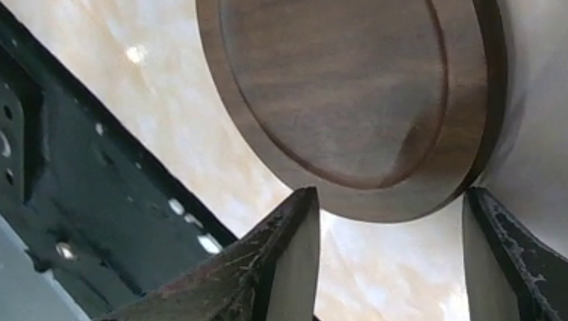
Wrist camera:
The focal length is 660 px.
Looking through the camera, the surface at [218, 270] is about 10.0 centimetres away.
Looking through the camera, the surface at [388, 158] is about 14.9 centimetres away.
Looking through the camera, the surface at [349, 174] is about 16.1 centimetres away.
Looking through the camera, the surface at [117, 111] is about 24.8 centimetres away.
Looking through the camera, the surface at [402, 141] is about 14.4 centimetres away.
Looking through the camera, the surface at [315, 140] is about 16.4 centimetres away.
